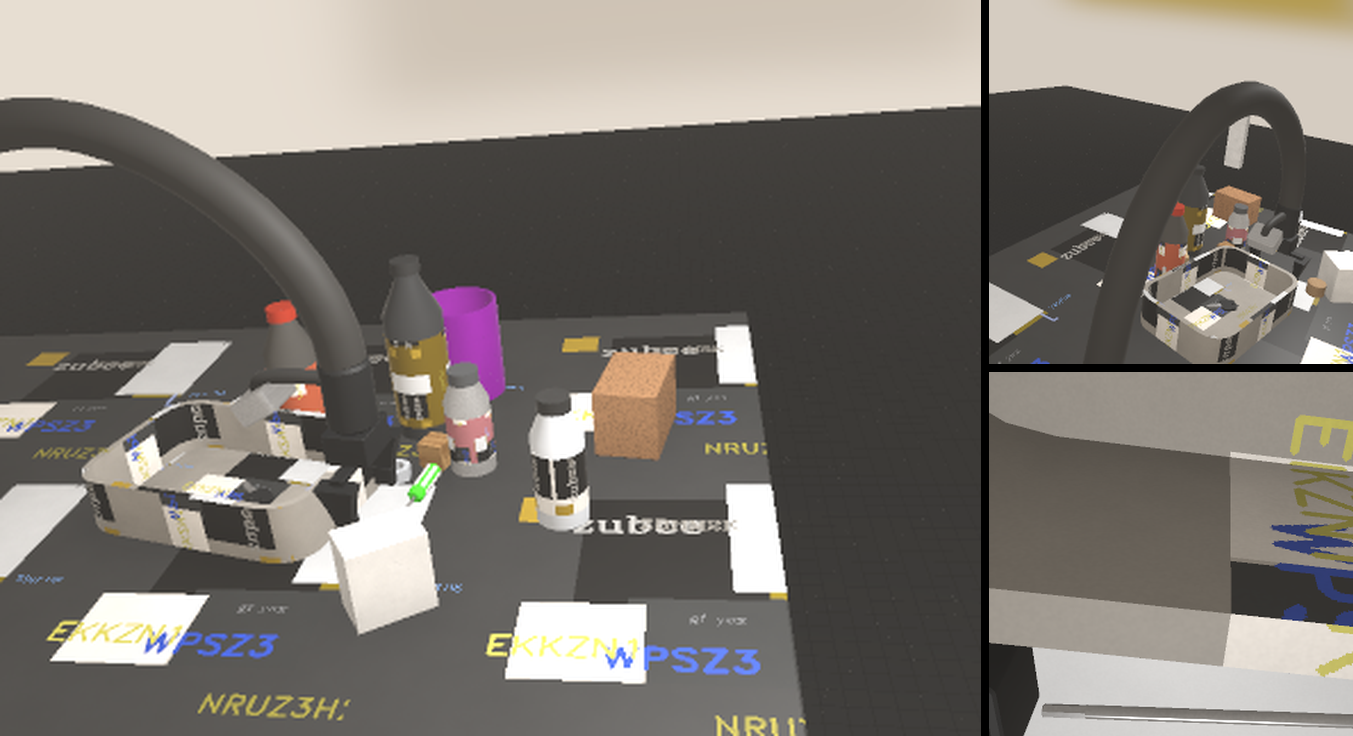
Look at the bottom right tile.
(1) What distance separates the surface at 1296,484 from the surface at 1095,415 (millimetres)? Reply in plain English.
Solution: 40 millimeters or so.
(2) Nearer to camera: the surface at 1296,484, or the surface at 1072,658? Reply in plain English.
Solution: The surface at 1296,484, I think.
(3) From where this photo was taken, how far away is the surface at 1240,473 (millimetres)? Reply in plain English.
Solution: Its depth is about 111 millimeters.
